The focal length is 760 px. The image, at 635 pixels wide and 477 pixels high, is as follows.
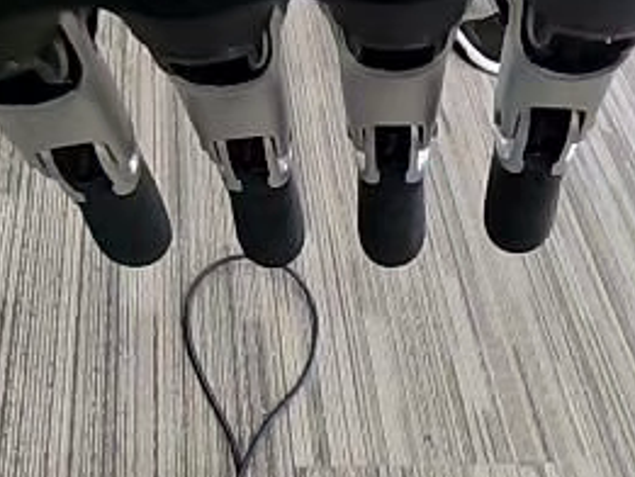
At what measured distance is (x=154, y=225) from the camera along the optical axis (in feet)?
0.491

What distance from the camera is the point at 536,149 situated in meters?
0.121

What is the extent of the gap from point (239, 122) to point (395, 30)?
4.1cm

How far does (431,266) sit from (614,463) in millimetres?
282

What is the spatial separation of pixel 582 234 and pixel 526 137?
91.1 centimetres

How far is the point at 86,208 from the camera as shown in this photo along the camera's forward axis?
137 mm

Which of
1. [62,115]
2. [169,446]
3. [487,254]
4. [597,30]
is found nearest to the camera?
[597,30]

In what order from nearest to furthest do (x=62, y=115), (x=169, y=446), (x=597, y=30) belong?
(x=597, y=30)
(x=62, y=115)
(x=169, y=446)

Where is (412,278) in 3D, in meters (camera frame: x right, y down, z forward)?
(0.101, 0.044, 0.807)

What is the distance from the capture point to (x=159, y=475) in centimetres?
56.0

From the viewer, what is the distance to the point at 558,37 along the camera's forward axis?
0.277 feet

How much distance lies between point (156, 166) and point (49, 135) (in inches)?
25.91

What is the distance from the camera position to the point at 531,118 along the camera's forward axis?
0.111 m

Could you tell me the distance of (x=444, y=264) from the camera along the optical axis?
841 mm

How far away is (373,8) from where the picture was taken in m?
0.077

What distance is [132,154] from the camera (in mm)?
132

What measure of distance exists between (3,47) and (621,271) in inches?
38.59

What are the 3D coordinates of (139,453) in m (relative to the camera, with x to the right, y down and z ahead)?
(-0.126, 0.155, 0.564)

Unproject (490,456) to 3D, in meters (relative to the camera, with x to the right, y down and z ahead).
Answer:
(0.162, 0.206, 0.705)

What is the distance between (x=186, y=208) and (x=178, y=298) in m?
0.108

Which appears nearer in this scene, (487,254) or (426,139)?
(426,139)

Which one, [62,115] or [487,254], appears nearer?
[62,115]
